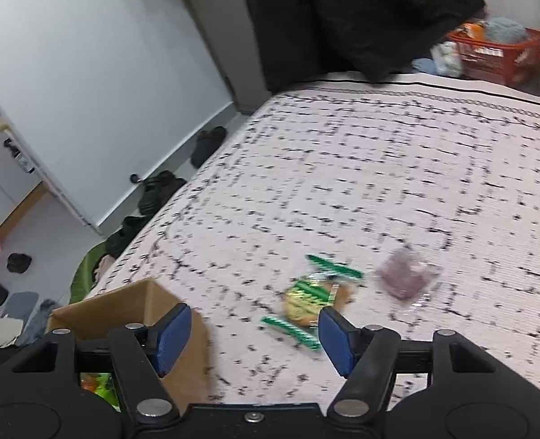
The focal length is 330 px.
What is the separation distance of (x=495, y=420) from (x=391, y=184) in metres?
0.336

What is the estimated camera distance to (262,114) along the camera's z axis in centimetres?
55.9

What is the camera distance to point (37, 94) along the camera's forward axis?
3.167 feet

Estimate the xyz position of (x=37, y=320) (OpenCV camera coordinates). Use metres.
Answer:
(-0.982, 0.421, 1.119)

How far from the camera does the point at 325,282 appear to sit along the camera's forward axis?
0.290m

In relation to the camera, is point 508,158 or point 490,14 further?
point 490,14

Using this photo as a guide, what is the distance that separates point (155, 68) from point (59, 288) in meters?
1.049

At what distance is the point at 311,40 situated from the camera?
1.617 ft

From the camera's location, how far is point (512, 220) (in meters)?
0.264

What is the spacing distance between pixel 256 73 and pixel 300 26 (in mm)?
989

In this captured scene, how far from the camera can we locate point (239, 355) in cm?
29.2

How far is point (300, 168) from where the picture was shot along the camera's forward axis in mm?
434

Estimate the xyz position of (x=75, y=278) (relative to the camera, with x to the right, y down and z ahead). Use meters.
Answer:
(-0.816, 0.246, 1.224)

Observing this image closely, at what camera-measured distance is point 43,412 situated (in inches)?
1.73

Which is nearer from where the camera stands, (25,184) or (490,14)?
(490,14)

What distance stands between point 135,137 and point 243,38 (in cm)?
63.0

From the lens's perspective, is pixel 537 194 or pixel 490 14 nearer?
pixel 537 194

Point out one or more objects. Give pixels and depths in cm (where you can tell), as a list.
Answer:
- purple packet [406,278]: 25.7 cm
- box [137,308]
- green-and-yellow packet [312,299]: 28.4 cm
